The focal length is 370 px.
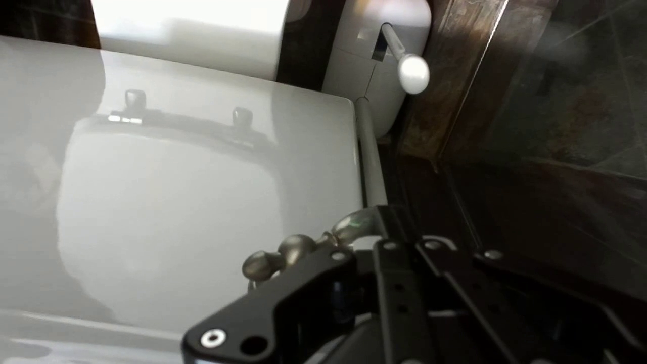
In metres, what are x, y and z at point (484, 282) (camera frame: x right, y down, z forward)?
(0.042, 0.026, 0.099)

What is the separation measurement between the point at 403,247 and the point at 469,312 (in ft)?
0.128

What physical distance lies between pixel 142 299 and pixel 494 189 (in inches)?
25.67

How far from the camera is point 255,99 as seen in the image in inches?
14.66

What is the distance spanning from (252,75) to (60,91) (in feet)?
0.664

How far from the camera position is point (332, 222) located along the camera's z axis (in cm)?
23.3

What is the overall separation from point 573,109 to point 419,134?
1.136 feet

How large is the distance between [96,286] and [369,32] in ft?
1.988

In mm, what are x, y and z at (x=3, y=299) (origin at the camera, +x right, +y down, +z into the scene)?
(-132, 47, 153)

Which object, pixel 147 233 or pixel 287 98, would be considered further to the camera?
pixel 287 98

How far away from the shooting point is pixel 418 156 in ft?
2.365

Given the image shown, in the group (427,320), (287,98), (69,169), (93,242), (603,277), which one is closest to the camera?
(427,320)

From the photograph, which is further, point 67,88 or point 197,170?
point 67,88

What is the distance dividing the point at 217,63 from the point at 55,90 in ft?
0.587

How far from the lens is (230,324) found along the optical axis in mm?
89

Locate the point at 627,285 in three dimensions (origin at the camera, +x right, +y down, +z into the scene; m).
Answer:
(0.431, 0.145, 0.533)

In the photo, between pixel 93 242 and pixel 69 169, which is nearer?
pixel 93 242

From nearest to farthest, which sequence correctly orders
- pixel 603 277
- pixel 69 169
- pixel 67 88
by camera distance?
pixel 69 169
pixel 67 88
pixel 603 277

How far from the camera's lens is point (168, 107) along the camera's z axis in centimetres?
32.4

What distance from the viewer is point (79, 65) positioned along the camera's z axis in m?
0.363

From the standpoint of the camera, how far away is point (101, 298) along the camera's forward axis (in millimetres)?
161

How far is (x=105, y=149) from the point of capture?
0.254m

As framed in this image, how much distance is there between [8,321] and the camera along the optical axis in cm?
13.6
